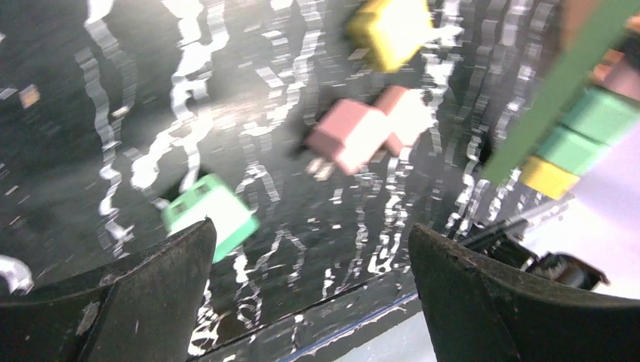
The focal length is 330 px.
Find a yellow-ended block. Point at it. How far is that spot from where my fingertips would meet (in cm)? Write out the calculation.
Where the fingertips would meet: at (308, 223), depth ≈ 14.9 cm
Yellow-ended block: at (547, 179), depth ≈ 35.2 cm
Forward = object depth - fingertip depth = 35.2 - 14.9 = 20.3 cm
Right of the fingertips ≈ 25.7 cm
Down from the fingertips ≈ -2.3 cm
Distance = √(forward² + right² + down²) = √(20.3² + 25.7² + (-2.3)²) = 32.8 cm
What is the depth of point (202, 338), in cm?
28.4
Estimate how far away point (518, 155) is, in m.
0.357
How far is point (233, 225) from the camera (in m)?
0.215
